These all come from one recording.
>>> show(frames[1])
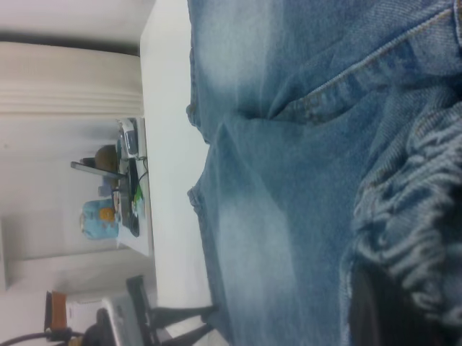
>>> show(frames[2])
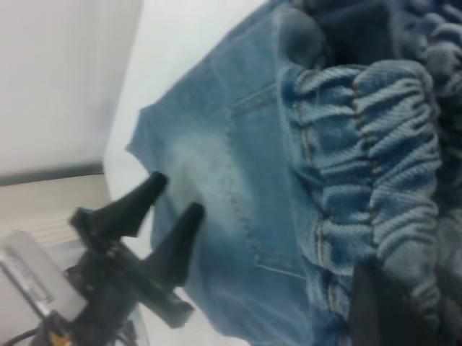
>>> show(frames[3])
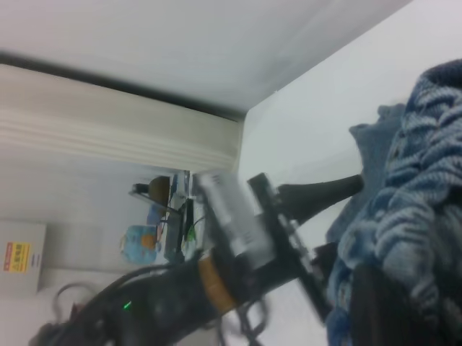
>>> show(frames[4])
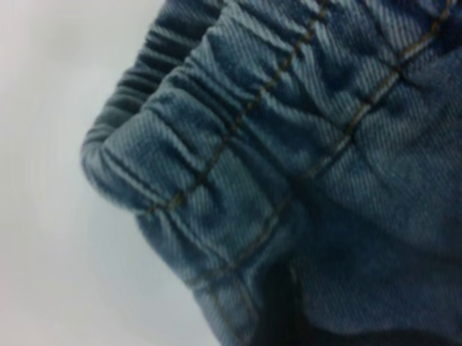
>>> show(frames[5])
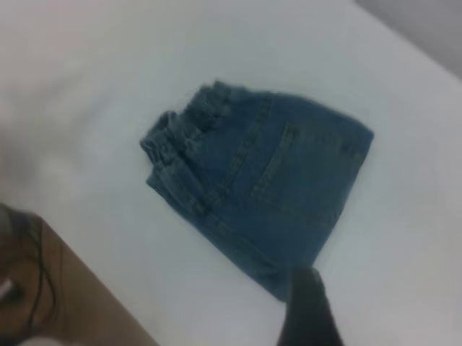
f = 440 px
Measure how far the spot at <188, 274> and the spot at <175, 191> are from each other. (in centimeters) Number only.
11

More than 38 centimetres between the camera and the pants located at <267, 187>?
Yes.

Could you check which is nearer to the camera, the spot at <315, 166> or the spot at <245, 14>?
spot at <315, 166>

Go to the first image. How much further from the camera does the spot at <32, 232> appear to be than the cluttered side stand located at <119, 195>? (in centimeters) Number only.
64

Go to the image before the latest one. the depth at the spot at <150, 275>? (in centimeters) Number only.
17

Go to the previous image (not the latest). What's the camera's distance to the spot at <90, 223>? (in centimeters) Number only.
18

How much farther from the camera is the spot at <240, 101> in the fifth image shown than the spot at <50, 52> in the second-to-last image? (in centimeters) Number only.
46

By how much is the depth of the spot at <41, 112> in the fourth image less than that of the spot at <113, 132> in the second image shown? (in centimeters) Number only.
63

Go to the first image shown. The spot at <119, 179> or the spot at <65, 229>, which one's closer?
spot at <119, 179>

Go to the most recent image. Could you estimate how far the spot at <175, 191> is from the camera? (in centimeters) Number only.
58

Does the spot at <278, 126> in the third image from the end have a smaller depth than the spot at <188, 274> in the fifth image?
No.

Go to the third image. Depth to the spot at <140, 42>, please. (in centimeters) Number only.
80

